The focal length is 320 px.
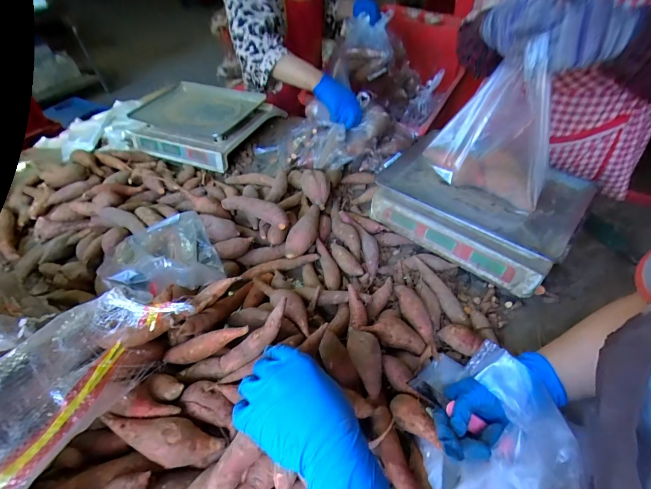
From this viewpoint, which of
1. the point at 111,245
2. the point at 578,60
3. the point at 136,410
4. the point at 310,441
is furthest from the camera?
the point at 111,245

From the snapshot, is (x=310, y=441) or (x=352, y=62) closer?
(x=310, y=441)

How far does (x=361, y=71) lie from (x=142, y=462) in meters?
1.102

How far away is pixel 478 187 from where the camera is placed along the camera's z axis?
0.608 metres

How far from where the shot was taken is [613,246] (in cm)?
62.0

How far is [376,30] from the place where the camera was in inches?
41.50

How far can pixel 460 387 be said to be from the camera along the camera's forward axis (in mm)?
399

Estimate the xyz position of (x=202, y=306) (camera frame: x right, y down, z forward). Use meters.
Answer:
(-0.179, 0.090, 0.461)

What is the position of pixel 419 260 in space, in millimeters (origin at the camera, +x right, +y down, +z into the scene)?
(171, 29, 581)

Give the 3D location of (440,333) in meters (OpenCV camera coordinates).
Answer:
(0.175, 0.134, 0.482)

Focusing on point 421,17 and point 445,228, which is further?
point 421,17

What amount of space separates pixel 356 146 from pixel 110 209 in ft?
1.790

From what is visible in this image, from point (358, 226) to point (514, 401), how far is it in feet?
1.344

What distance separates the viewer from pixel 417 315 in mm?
483

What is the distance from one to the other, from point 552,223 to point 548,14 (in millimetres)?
312

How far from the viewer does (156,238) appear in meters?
0.580

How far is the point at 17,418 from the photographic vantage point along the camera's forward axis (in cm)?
28.4

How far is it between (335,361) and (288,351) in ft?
0.431

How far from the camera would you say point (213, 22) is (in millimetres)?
2216

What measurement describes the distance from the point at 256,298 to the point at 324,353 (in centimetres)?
17.9

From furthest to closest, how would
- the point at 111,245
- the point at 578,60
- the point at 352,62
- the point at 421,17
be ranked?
the point at 421,17 → the point at 352,62 → the point at 111,245 → the point at 578,60

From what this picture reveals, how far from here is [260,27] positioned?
0.757 m

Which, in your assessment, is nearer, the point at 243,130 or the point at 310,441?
the point at 310,441
